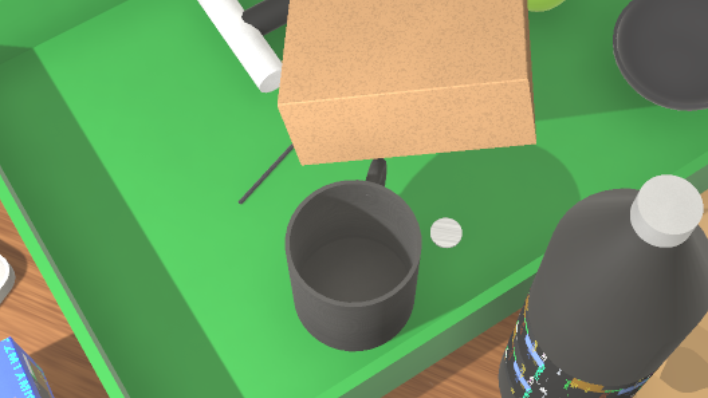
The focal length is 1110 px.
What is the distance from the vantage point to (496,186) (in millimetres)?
849

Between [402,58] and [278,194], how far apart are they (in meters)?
0.173

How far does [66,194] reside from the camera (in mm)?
848

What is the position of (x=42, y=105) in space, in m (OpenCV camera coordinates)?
(-0.246, -0.074, 0.880)

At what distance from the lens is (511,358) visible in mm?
720

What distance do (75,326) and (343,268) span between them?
19.8 cm

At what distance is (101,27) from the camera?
0.910 metres

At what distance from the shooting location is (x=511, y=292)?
751 millimetres

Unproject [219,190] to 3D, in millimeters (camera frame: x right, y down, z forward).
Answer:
(-103, -6, 849)

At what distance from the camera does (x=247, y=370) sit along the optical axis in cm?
79.2

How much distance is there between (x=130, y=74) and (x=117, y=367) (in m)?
0.241

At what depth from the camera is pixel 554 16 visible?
0.912 m

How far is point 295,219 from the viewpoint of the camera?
733 millimetres
